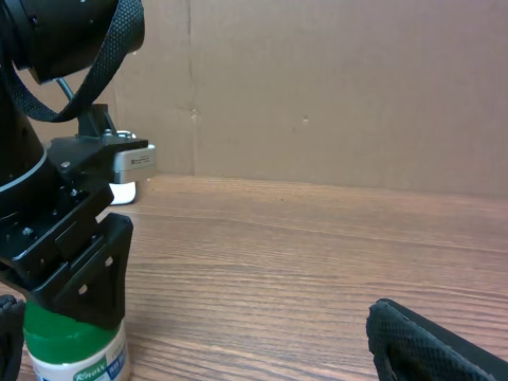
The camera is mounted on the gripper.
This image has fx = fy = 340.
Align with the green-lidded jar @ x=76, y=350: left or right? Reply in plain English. To bring the tool in line with the green-lidded jar @ x=76, y=350, nudge it left.
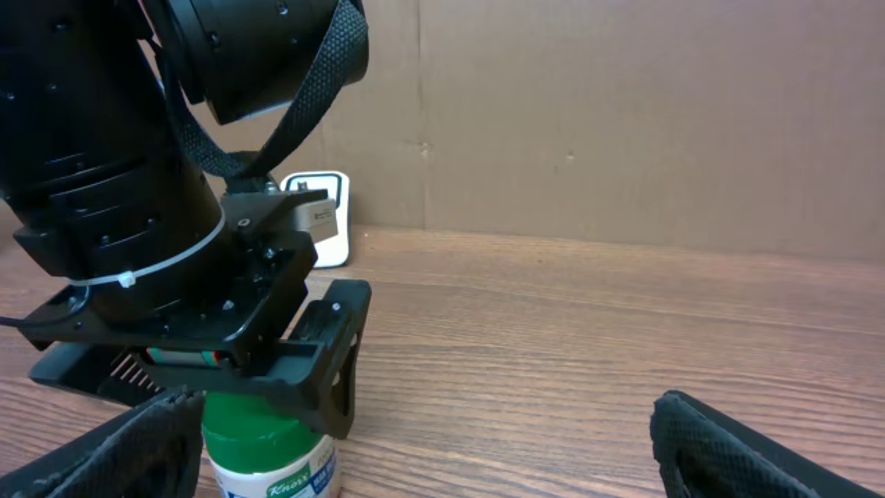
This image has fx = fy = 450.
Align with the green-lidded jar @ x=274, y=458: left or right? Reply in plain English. To bring the tool in line with the green-lidded jar @ x=274, y=458, nudge it left.
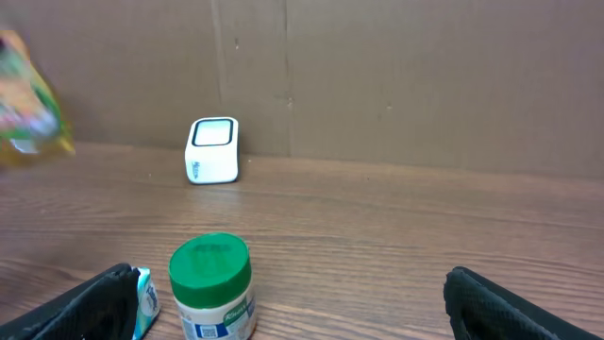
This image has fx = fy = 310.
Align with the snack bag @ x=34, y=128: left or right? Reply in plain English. To bring the tool in line with the snack bag @ x=34, y=128, nudge it left.
